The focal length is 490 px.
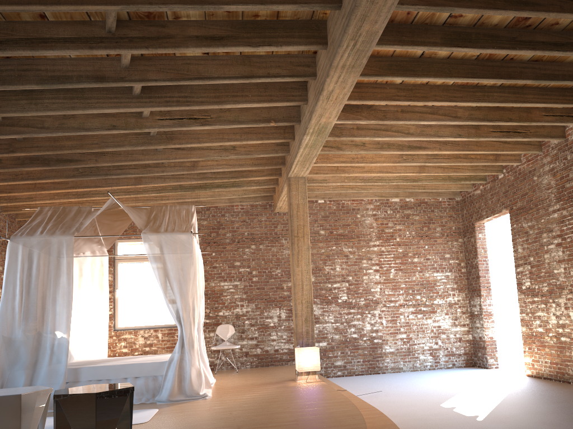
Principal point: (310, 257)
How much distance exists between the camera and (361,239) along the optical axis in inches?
413

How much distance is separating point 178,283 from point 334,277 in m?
4.50

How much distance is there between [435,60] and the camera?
530cm

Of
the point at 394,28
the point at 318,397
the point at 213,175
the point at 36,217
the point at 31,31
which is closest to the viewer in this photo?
the point at 31,31

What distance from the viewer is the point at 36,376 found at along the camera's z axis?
5.90 meters

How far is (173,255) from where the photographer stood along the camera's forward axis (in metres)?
6.36

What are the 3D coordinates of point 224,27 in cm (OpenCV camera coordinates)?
(-78, -203, 435)

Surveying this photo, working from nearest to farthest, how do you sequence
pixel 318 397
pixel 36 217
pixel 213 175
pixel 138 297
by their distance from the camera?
pixel 318 397 < pixel 36 217 < pixel 213 175 < pixel 138 297

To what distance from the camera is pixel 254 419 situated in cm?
462

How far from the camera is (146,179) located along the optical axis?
8.13 meters

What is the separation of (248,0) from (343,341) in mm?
7450

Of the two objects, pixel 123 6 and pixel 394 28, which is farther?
pixel 394 28

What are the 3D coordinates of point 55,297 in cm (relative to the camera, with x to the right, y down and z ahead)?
(-314, 50, 607)

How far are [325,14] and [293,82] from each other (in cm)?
126

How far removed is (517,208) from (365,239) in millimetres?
3097

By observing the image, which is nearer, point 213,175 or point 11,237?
point 11,237

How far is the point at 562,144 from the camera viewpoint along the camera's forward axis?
756 cm

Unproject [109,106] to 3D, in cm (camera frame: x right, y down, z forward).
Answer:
(-215, -161, 527)

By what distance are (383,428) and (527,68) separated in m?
4.17

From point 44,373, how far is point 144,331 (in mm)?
3684

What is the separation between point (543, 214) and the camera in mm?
8072

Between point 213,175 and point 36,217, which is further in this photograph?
point 213,175

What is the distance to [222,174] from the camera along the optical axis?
8.34 metres
